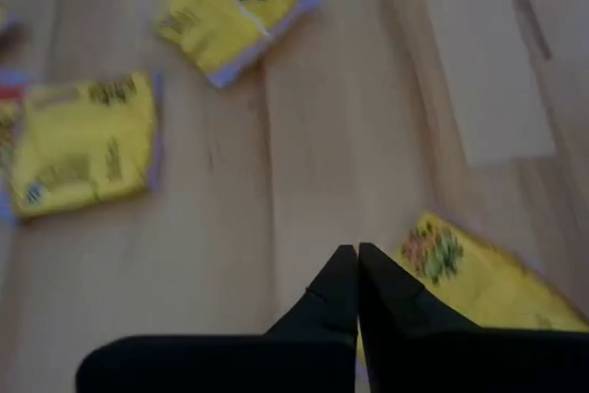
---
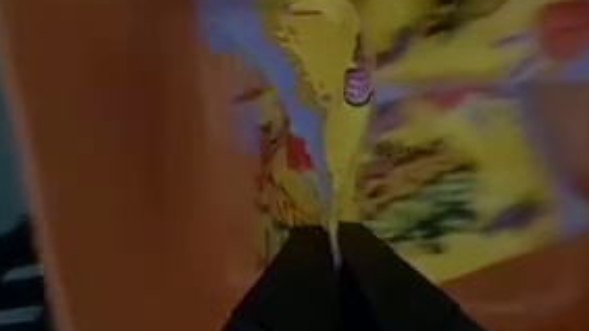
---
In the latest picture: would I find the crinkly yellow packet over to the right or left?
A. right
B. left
A
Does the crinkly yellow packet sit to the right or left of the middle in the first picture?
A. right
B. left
B
